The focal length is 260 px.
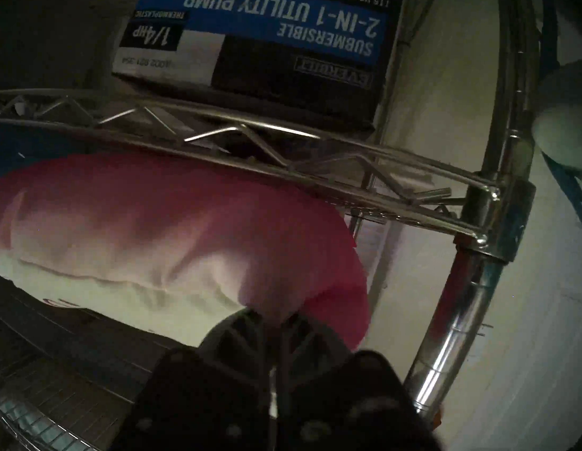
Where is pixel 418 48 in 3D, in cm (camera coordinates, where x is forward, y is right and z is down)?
(56.9, 30.7, -42.2)

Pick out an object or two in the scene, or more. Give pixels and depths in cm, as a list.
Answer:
- cushion [157,241]: 12.0 cm

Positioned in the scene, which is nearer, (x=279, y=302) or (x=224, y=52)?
(x=279, y=302)

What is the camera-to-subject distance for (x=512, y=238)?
116 mm

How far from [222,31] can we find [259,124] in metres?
0.101

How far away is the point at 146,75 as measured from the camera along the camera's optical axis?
17.0cm

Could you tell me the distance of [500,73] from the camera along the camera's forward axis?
0.414 ft

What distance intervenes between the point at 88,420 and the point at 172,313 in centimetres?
32.8

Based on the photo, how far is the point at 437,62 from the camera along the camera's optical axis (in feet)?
1.874

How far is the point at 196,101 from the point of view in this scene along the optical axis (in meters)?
0.185

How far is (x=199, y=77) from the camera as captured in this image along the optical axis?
0.552ft

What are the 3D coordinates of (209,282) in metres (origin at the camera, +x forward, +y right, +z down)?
(0.115, -0.037, 0.026)

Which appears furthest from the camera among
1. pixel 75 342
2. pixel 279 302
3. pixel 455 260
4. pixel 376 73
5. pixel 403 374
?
pixel 403 374

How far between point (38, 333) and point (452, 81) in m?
1.030

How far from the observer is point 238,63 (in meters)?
0.166

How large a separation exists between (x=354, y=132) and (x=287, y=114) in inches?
1.88

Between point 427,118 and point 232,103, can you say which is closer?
point 232,103

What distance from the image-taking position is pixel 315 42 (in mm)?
162
